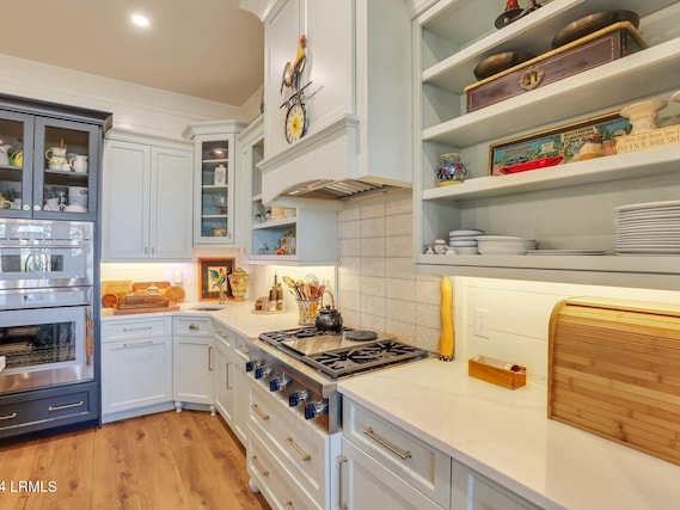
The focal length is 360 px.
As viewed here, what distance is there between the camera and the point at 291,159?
180 centimetres

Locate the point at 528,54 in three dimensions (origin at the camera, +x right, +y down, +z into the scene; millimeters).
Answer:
(654, -695, 1251)

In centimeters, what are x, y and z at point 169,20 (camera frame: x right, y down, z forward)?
(-112, -154, 241)

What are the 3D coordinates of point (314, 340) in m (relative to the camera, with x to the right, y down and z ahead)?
(-0.13, 0.45, 1.90)

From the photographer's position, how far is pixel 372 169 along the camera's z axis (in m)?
1.38

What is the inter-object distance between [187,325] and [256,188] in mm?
1255

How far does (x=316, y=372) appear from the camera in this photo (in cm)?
146

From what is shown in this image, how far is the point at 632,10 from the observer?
1026 mm

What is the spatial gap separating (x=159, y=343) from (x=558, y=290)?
112 inches

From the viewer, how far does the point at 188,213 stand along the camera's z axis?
3.28 meters

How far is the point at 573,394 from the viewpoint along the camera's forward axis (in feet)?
3.29

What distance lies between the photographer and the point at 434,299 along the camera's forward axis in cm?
169

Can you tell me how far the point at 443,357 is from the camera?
1.59m

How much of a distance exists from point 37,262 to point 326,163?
2334mm

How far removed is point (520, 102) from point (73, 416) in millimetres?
3369

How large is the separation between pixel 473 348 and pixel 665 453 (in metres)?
0.74

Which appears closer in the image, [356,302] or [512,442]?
[512,442]

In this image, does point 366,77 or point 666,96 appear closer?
point 666,96

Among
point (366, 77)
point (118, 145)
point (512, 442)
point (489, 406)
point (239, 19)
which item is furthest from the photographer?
point (118, 145)

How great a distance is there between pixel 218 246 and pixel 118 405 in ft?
4.74

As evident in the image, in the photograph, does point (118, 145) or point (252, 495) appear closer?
point (252, 495)

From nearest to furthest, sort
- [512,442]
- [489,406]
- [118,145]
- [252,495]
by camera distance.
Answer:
1. [512,442]
2. [489,406]
3. [252,495]
4. [118,145]

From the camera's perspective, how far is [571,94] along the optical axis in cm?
104
